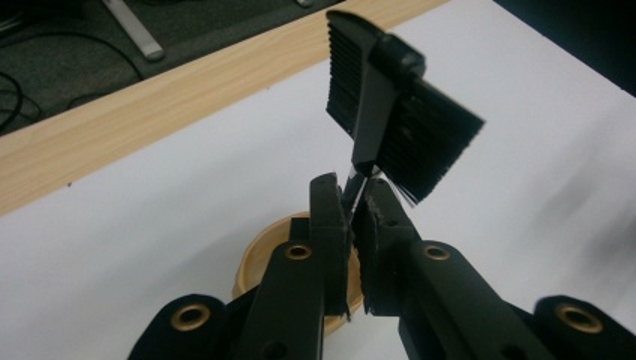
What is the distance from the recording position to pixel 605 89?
0.424 m

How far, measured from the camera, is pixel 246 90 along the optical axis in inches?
14.51

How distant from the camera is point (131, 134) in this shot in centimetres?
32.2

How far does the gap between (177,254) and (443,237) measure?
226mm

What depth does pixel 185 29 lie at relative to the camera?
1.297 meters

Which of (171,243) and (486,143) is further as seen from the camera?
(486,143)

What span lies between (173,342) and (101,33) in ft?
5.106

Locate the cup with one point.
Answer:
[263, 260]

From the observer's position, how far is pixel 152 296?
9.35 inches

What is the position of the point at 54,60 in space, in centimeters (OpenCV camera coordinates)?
(-94.5, -42.9, 115.8)

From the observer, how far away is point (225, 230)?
0.268 m

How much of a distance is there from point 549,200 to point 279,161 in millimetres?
275

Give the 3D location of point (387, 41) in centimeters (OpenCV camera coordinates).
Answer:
(1.5, -3.0, 7.0)

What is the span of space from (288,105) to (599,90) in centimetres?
40.7

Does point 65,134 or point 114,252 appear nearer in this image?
point 114,252

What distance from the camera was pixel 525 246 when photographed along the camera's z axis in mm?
300

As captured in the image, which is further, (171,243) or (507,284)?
(507,284)

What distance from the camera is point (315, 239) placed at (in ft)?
0.275
